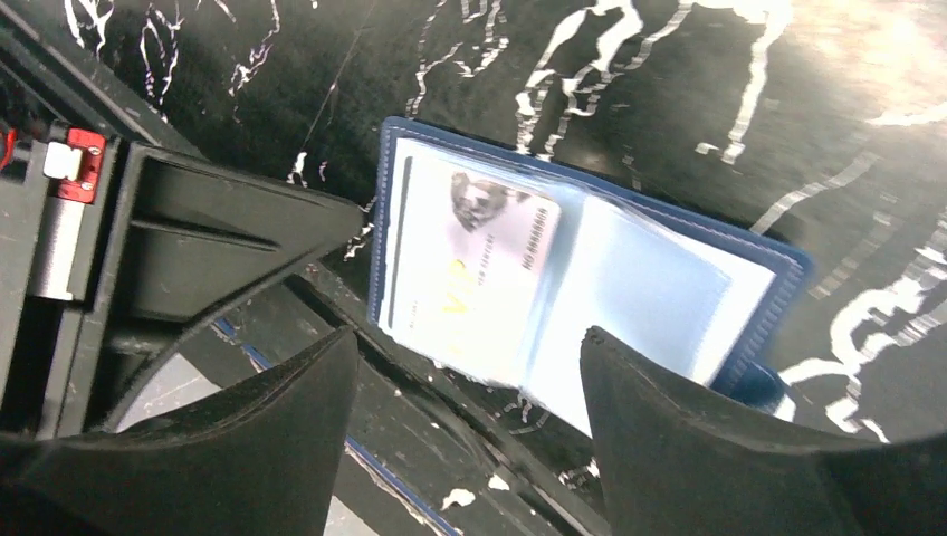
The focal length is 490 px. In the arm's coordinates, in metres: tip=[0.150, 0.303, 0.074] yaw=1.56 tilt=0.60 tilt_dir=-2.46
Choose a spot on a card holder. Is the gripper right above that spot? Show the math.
Card holder: at (666, 276)
Where the gripper would land: (514, 277)
Gap right in the picture ≈ 0.054 m
Gap up in the picture ≈ 0.011 m
Picture right, in the arm's axes = (cos(yaw), sin(yaw)) = (cos(1.56), sin(1.56)) = (0.011, 1.000)
Picture up, in the arm's axes = (-sin(yaw), cos(yaw)) = (-1.000, 0.011)
Move = gap right × picture right + gap up × picture up = 0.054 × (0.011, 1.000) + 0.011 × (-1.000, 0.011) = (-0.010, 0.054) m
Target = tip + move = (0.150, 0.303) + (-0.010, 0.054) = (0.140, 0.357) m
Length of the move = √((-0.010)² + 0.054²) = 0.055 m
Lined up (within 0.02 m)? 0.055 ≥ 0.02, so no
